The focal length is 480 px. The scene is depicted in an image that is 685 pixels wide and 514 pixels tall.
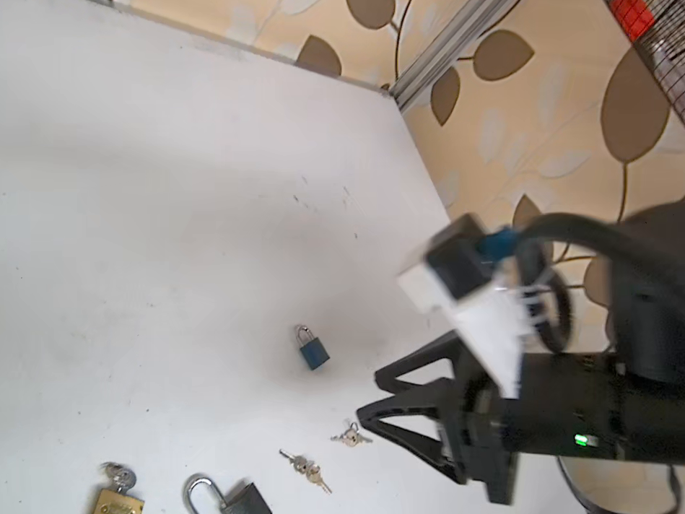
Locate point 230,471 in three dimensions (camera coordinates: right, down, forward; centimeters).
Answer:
(-9.0, 16.0, 36.0)

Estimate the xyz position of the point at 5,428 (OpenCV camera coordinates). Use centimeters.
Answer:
(-21.4, 10.1, 27.9)

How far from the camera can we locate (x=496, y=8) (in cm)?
82.3

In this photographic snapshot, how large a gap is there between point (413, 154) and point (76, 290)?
596 mm

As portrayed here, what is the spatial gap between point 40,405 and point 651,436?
1.177 ft

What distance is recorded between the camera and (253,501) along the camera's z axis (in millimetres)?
347

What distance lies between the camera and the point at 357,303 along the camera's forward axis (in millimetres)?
557

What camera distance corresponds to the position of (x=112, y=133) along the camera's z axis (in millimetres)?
453

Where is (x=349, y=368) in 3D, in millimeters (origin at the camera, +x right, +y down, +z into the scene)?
(6, 112, 499)

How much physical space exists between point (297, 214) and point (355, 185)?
0.14m

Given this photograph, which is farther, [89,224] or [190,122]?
[190,122]

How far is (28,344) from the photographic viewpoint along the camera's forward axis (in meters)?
0.31

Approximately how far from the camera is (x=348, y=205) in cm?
64.3

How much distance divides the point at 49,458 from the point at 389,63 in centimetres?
76.8

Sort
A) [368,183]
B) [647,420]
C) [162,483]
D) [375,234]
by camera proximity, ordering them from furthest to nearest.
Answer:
1. [368,183]
2. [375,234]
3. [162,483]
4. [647,420]

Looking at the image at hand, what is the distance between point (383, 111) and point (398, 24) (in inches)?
4.63

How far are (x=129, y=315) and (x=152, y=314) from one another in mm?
20

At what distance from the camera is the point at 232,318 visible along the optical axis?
0.43 meters

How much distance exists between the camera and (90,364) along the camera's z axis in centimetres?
33.2

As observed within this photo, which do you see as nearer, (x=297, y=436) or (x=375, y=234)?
(x=297, y=436)

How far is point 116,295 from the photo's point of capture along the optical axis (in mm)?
373

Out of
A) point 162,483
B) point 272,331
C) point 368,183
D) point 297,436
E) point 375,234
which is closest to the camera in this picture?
point 162,483

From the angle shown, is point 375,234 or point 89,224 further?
point 375,234
